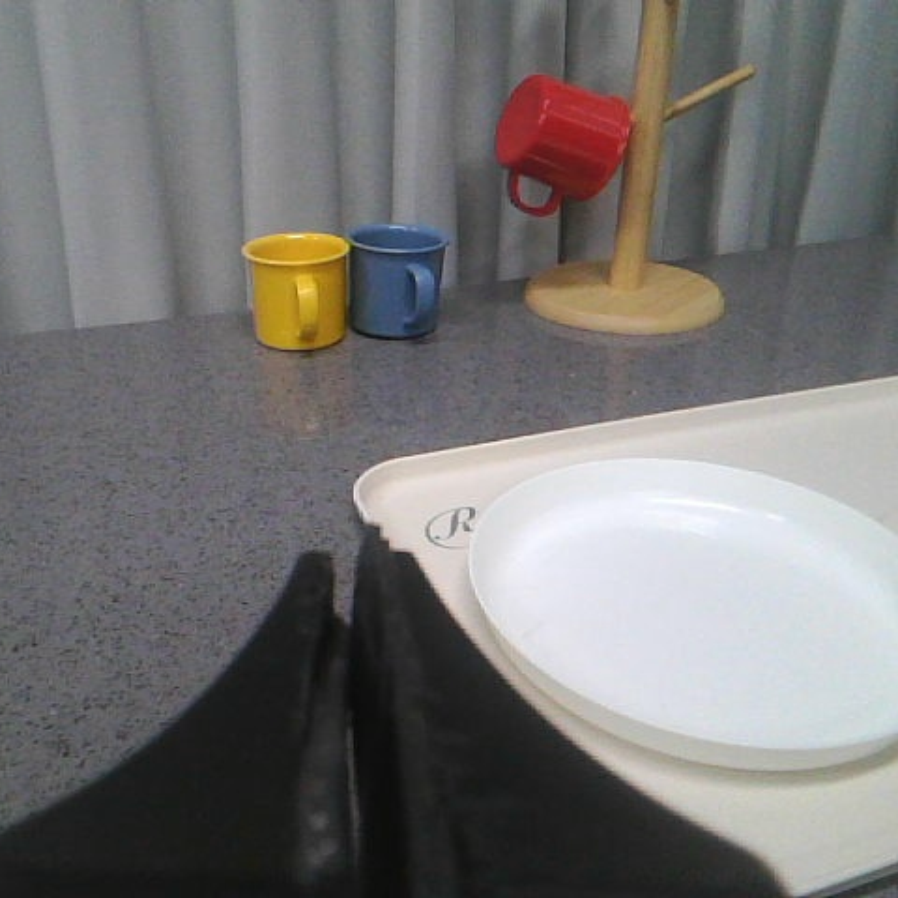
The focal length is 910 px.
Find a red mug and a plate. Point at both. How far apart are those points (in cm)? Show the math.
Red mug: pixel (560, 131), depth: about 61.8 cm
Plate: pixel (715, 612), depth: about 37.0 cm
Difference in the image plane: about 26.7 cm
Depth difference = 61.8 - 37.0 = 24.8 cm
Straight-line distance = sqrt(difference in the image plane^2 + depth difference^2) = sqrt(26.7^2 + 24.8^2) = 36.4 cm
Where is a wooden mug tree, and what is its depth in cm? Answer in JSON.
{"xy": [631, 294], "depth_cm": 71.0}
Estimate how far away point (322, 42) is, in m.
0.671
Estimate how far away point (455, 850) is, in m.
0.061
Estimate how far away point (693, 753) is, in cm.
29.7
